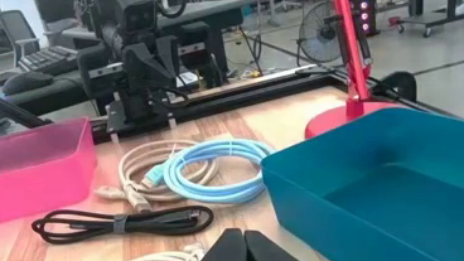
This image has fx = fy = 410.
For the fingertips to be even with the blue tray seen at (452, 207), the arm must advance 25.1cm.
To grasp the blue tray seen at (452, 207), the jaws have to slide right.
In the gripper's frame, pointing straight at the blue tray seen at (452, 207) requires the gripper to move down.
